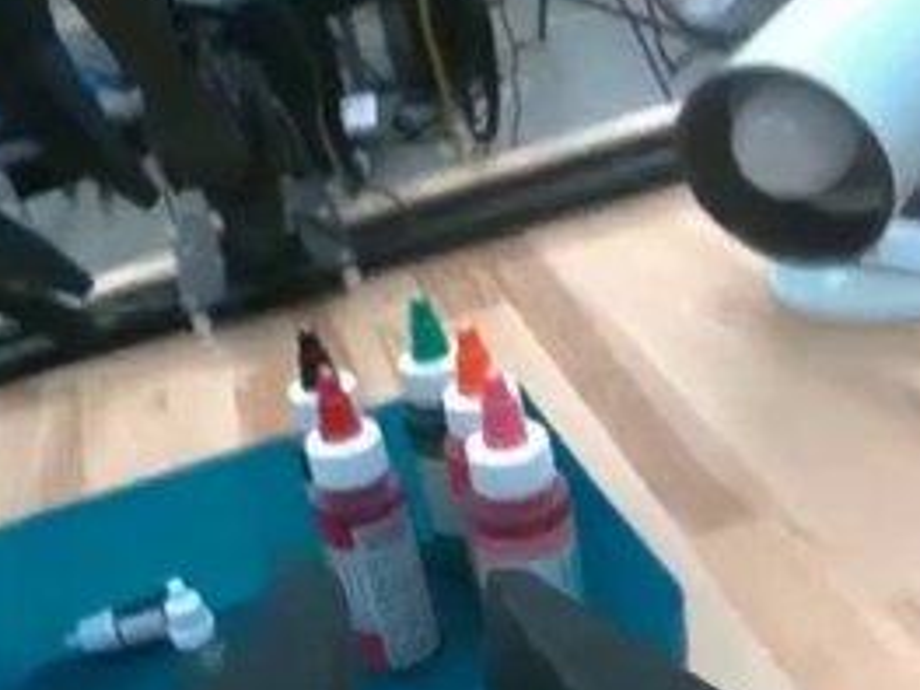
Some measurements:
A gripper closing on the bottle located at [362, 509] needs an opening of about 1.2 inches.
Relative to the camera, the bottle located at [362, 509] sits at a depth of 15.6 inches.
